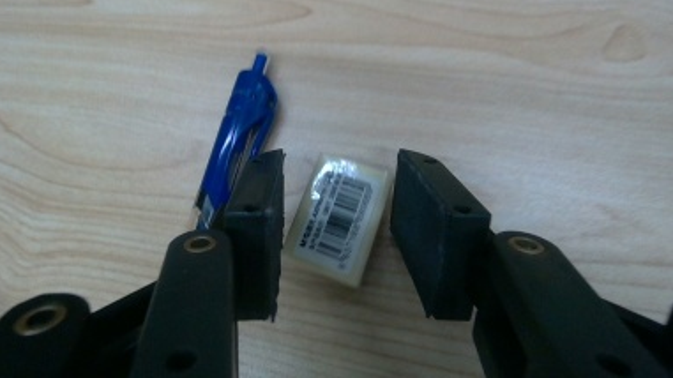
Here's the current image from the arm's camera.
### I'd like to know the width of the barcode label at [329, 241]. Answer in cm. Answer in a sentence.
It's about 1.4 centimetres across.

### Find the true width of the small white eraser at [341, 205]. Answer in cm. Tell me briefly.
Maybe 2.1 centimetres.

### Quick question, how long is the small white eraser at [341, 205] (cm)? Answer in a sentence.
I make the small white eraser at [341, 205] about 3.1 centimetres.

### what's the real distance the barcode label at [329, 241] to the small white eraser at [341, 205]
Answer in cm. Tell me briefly.
1.0 centimetres or so.

### What would a ruler say the barcode label at [329, 241] is, lengthwise (cm)? Answer in a sentence.
I'd put the barcode label at [329, 241] at 2.4 centimetres.

